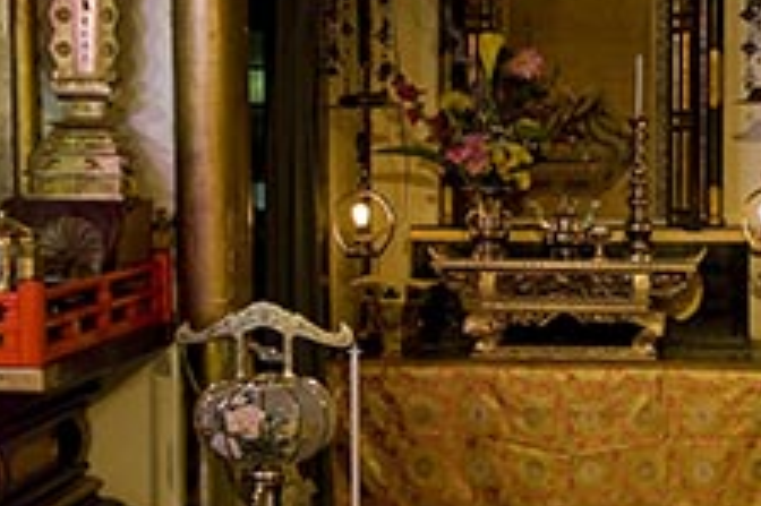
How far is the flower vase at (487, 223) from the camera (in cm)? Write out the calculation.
Edges: (487, 193), (487, 262)
Actual span ≈ 26.1 cm
Apparent span = 262 − 193 = 69 px
Focal length ≈ 1620 px
Distance = focal length × actual span ÷ apparent span = 1620 × 26.1 ÷ 69 = 612.8 cm
